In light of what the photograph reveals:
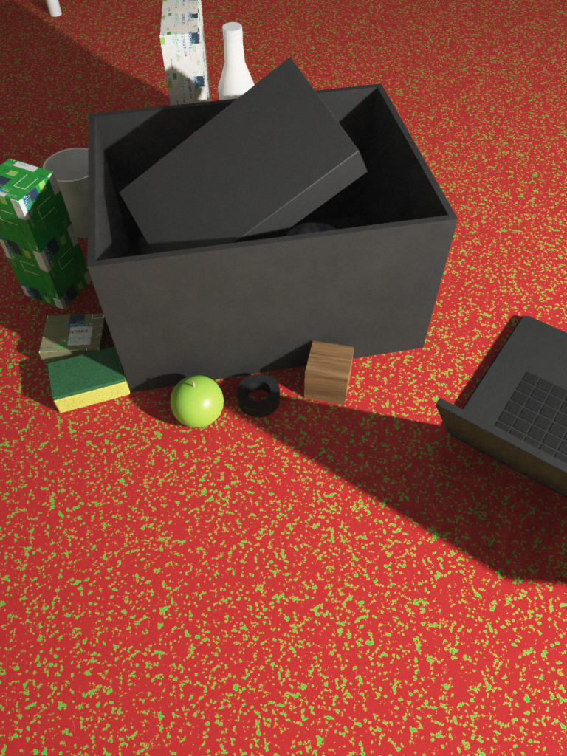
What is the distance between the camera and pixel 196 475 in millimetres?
729

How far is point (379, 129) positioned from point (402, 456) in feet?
1.512

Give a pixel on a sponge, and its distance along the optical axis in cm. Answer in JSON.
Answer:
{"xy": [87, 379], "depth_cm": 77.4}

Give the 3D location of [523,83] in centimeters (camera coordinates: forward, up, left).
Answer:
(128.2, 61.8, -50.3)

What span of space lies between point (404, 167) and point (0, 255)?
0.635 metres

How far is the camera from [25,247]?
2.673ft

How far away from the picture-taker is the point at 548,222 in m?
1.007

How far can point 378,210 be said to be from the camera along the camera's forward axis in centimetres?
92.6

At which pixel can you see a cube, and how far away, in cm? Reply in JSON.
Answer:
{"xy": [328, 372], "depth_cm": 75.4}

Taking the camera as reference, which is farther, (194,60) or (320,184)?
(194,60)

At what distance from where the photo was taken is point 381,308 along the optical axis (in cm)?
76.5

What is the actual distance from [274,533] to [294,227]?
1.626 ft

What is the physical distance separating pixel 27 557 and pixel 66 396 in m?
0.197

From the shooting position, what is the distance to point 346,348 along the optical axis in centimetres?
77.7

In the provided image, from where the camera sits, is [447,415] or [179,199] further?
[179,199]

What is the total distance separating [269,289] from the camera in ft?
2.303

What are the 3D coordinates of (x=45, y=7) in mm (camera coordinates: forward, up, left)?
(1524, 924, 593)

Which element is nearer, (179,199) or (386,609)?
(386,609)

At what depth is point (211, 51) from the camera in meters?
1.377
